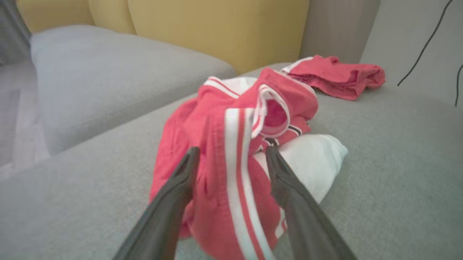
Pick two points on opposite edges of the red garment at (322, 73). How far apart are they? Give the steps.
Physical span ≈ 18.1 cm
Opposite edges: (287, 66), (380, 86)
Span in the image = √((380 − 287)² + (86 − 66)²) = 95 px
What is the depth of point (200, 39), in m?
0.742
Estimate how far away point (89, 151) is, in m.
0.228
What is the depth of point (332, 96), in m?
0.315
